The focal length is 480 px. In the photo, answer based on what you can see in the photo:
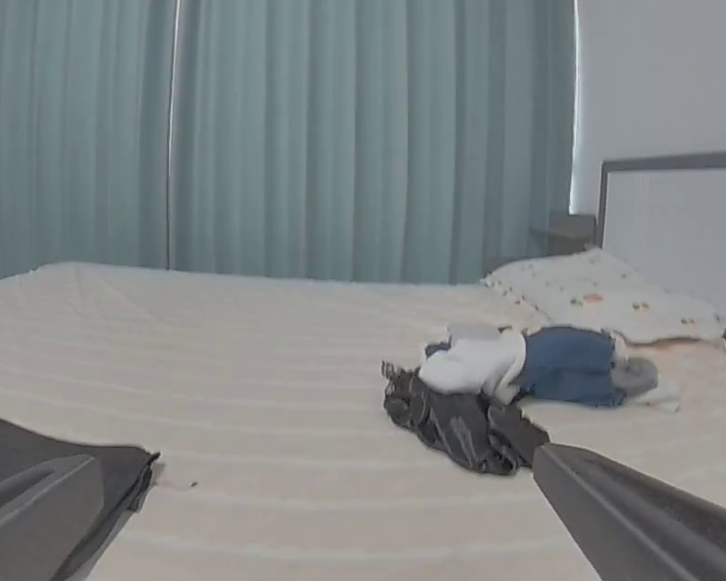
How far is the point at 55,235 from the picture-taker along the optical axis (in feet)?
6.28

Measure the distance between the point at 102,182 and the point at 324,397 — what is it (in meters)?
1.66

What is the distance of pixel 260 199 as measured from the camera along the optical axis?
1.92 m

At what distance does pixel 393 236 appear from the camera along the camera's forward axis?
196.8cm

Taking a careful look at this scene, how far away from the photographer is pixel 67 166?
1.84m

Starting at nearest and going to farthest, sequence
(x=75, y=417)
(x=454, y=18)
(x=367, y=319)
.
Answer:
(x=75, y=417) → (x=367, y=319) → (x=454, y=18)

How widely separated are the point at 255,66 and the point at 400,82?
1.973ft

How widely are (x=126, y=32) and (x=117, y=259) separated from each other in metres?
1.01

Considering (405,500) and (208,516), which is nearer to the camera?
(208,516)

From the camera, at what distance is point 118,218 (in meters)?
1.91

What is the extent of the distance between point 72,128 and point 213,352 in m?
1.57

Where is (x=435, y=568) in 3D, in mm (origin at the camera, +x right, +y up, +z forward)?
(70, -256, 418)

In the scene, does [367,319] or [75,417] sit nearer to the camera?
[75,417]

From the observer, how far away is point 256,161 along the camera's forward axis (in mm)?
1877

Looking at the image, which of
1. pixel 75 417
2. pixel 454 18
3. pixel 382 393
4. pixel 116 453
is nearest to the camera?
pixel 116 453

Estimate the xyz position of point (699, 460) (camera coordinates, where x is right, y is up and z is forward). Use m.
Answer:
(0.454, -0.237, 0.574)

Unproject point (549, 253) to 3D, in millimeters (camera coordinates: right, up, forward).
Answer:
(784, 141, 1969)

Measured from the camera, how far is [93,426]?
0.58m

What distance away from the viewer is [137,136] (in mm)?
1826

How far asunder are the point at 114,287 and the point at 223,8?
1.25 metres

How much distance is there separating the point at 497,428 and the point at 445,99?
5.157 feet

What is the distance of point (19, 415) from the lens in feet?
1.87

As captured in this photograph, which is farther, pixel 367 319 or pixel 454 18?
pixel 454 18
